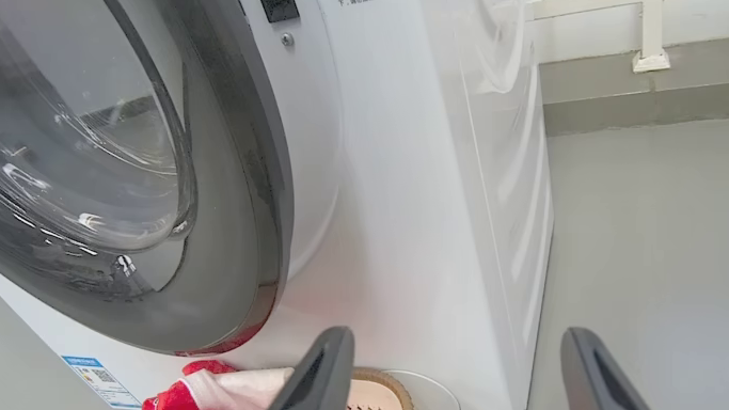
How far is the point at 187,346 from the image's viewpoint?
48.3cm

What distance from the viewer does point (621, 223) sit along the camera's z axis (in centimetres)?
80.5

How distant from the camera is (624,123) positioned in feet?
3.48

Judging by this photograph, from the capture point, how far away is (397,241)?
41.5cm

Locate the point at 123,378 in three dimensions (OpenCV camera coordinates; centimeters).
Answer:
(-31.2, 22.8, 70.7)

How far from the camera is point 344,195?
41.0cm

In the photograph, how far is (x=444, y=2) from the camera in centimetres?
35.2

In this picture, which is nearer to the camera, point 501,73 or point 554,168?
point 501,73

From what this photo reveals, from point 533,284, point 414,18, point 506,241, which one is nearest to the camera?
point 414,18

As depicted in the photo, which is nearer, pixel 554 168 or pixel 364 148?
pixel 364 148

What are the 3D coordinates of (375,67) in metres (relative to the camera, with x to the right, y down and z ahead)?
(0.008, -0.086, 0.344)

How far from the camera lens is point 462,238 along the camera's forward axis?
0.39 meters

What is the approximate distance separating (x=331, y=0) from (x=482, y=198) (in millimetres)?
185

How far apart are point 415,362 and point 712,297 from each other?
1.378ft

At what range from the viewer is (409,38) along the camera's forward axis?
326 mm

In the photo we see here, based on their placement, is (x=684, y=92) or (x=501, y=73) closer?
(x=501, y=73)

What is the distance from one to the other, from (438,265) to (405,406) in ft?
0.45

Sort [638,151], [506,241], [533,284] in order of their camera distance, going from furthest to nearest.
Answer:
[638,151]
[533,284]
[506,241]

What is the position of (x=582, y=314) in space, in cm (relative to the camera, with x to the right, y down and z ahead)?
(29.1, 14.6, 65.7)

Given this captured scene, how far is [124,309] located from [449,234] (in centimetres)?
31.6

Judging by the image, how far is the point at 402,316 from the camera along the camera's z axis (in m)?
0.46

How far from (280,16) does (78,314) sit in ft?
1.19

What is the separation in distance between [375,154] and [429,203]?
0.174 ft
